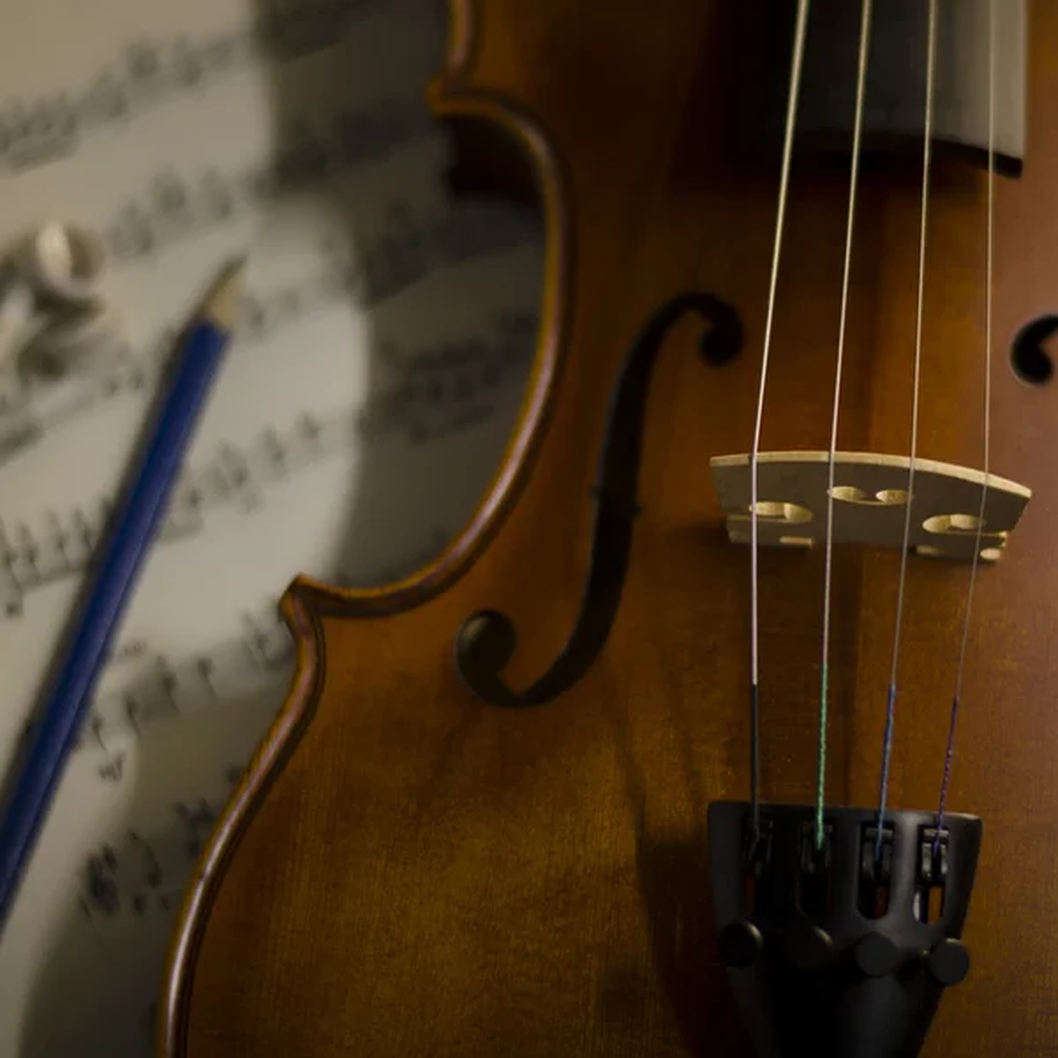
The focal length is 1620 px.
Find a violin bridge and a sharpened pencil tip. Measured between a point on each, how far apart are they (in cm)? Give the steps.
Violin bridge: pixel (868, 501), depth ≈ 21.2 cm
Sharpened pencil tip: pixel (226, 295), depth ≈ 26.0 cm
Offset across the image ≈ 9.9 cm
Depth offset = 26.0 - 21.2 = 4.8 cm
Distance = √(offset across the image² + depth offset²) = √(9.9² + 4.8²) = 11.0 cm
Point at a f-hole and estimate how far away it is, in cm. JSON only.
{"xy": [607, 526], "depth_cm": 22.4}
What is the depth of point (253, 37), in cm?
27.9
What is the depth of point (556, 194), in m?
0.24
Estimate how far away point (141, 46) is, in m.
0.28
